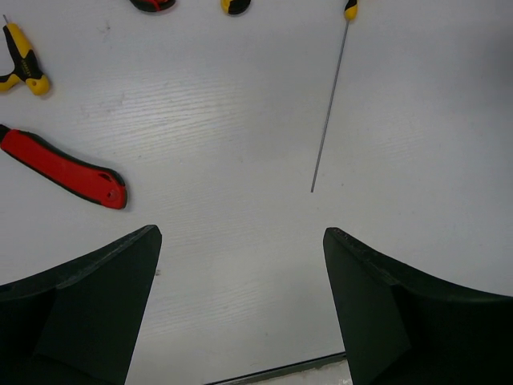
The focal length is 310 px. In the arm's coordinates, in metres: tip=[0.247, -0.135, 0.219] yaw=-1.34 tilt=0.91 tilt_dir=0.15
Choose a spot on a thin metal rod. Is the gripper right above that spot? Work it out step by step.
Thin metal rod: pixel (332, 96)
Where the gripper would land: (230, 216)
Offset right in the image ≈ 0.115 m
Offset up in the image ≈ 0.137 m
Image right, in the arm's axes = (cos(yaw), sin(yaw)) = (cos(-1.34), sin(-1.34)) = (0.229, -0.973)
Image up, in the arm's axes = (-sin(yaw), cos(yaw)) = (0.973, 0.229)
Move = offset right × image right + offset up × image up = 0.115 × (0.229, -0.973) + 0.137 × (0.973, 0.229) = (0.160, -0.081) m
Target = tip + move = (0.247, -0.135) + (0.160, -0.081) = (0.407, -0.216) m
Distance to move = √(0.160² + (-0.081)²) = 0.179 m
Lined up (within 0.02 m)? 0.179 ≥ 0.02, so no
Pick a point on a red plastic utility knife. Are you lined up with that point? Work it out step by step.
Red plastic utility knife: pixel (98, 184)
Where the gripper would land: (230, 216)
Offset right in the image ≈ -0.135 m
Offset up in the image ≈ 0.033 m
Image right, in the arm's axes = (cos(yaw), sin(yaw)) = (cos(-1.34), sin(-1.34)) = (0.229, -0.973)
Image up, in the arm's axes = (-sin(yaw), cos(yaw)) = (0.973, 0.229)
Move = offset right × image right + offset up × image up = -0.135 × (0.229, -0.973) + 0.033 × (0.973, 0.229) = (0.001, 0.139) m
Target = tip + move = (0.247, -0.135) + (0.001, 0.139) = (0.248, 0.004) m
Distance to move = √(0.001² + 0.139²) = 0.139 m
Lined up (within 0.02 m)? 0.139 ≥ 0.02, so no
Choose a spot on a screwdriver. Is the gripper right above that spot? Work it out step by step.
Screwdriver: pixel (353, 14)
Where the gripper would land: (230, 216)
Offset right in the image ≈ 0.138 m
Offset up in the image ≈ 0.229 m
Image right, in the arm's axes = (cos(yaw), sin(yaw)) = (cos(-1.34), sin(-1.34)) = (0.229, -0.973)
Image up, in the arm's axes = (-sin(yaw), cos(yaw)) = (0.973, 0.229)
Move = offset right × image right + offset up × image up = 0.138 × (0.229, -0.973) + 0.229 × (0.973, 0.229) = (0.254, -0.082) m
Target = tip + move = (0.247, -0.135) + (0.254, -0.082) = (0.501, -0.217) m
Distance to move = √(0.254² + (-0.082)²) = 0.267 m
Lined up (within 0.02 m)? 0.267 ≥ 0.02, so no
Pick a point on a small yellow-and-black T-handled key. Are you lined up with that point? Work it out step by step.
Small yellow-and-black T-handled key: pixel (27, 71)
Where the gripper would land: (230, 216)
Offset right in the image ≈ -0.210 m
Offset up in the image ≈ 0.149 m
Image right, in the arm's axes = (cos(yaw), sin(yaw)) = (cos(-1.34), sin(-1.34)) = (0.229, -0.973)
Image up, in the arm's axes = (-sin(yaw), cos(yaw)) = (0.973, 0.229)
Move = offset right × image right + offset up × image up = -0.210 × (0.229, -0.973) + 0.149 × (0.973, 0.229) = (0.097, 0.238) m
Target = tip + move = (0.247, -0.135) + (0.097, 0.238) = (0.344, 0.103) m
Distance to move = √(0.097² + 0.238²) = 0.257 m
Lined up (within 0.02 m)? 0.257 ≥ 0.02, so no
